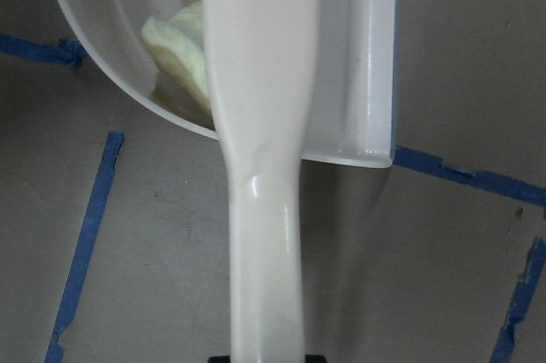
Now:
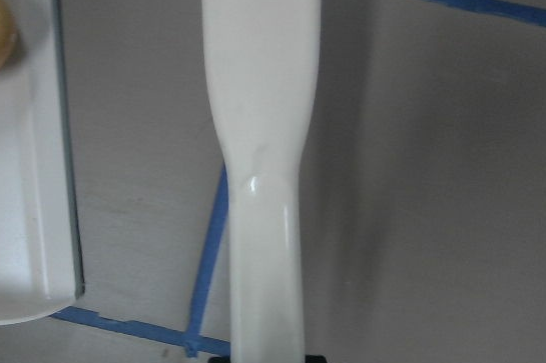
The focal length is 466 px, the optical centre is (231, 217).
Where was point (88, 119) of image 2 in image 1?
out of view
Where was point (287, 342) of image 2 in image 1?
moved
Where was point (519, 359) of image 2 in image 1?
out of view
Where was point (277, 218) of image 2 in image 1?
moved
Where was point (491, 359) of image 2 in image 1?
out of view
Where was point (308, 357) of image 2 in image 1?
on the gripper
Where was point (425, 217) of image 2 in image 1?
out of view
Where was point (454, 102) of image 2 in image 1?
out of view
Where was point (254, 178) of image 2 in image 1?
moved
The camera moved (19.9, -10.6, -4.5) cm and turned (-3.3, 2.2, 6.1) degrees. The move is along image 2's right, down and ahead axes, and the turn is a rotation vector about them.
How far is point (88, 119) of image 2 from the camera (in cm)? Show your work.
Match in image 1: out of view, so can't triangulate
Estimated depth ~ 29.2 cm
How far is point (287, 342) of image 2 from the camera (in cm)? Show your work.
Match in image 1: it moved, so can't triangulate
Estimated depth ~ 15.0 cm
